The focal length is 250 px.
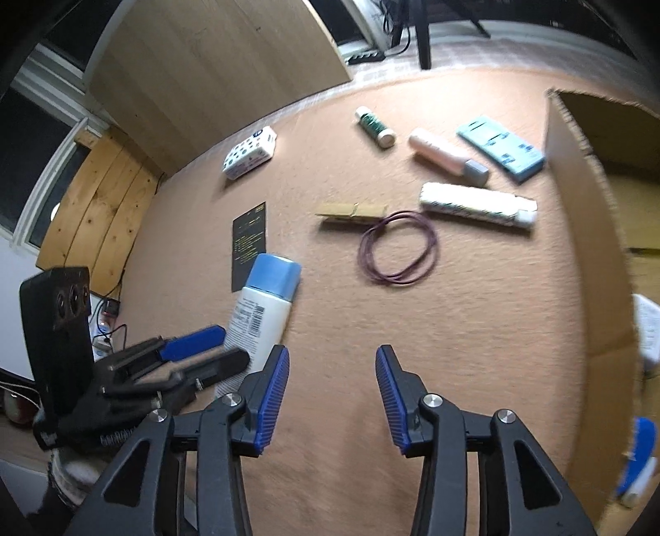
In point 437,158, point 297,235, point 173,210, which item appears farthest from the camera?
point 173,210

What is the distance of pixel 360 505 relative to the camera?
118 millimetres

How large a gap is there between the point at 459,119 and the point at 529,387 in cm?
22.0

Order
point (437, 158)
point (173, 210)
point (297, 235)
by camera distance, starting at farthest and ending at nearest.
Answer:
point (173, 210) > point (297, 235) > point (437, 158)

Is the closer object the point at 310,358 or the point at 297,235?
the point at 310,358

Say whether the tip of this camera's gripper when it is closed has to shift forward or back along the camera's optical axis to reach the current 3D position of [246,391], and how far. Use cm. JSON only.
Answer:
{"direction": "back", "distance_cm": 4.6}

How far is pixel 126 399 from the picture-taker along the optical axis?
0.10 metres

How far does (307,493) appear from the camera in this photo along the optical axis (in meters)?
0.14

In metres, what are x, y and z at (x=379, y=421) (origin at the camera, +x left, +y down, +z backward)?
(-0.029, 0.081, -0.136)

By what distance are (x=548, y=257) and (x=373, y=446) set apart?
15.9 cm

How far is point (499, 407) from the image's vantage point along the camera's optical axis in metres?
0.10

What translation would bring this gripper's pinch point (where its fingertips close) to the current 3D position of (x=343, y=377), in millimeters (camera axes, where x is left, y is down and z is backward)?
(-7, 22, -27)

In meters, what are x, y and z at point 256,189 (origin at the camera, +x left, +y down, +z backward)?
(0.088, -0.116, -0.278)

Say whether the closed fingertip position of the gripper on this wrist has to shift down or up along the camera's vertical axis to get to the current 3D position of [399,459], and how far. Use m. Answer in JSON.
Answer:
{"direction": "down", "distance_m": 0.065}

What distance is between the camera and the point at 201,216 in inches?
13.18

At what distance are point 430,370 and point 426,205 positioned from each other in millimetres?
106

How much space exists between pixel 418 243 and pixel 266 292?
0.359 ft

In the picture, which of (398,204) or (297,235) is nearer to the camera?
(398,204)

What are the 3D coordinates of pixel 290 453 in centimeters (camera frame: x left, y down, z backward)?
(3.0, 12.0, -15.4)

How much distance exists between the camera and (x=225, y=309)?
23.5cm

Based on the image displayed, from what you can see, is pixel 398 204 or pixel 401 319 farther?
pixel 398 204

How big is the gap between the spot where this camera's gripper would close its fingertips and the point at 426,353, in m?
0.06

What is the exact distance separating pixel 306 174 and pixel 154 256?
1.160 feet

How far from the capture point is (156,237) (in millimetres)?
430

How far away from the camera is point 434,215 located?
0.16 m

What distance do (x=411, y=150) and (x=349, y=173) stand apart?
2.34 inches

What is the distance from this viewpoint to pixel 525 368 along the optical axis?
4.12 inches
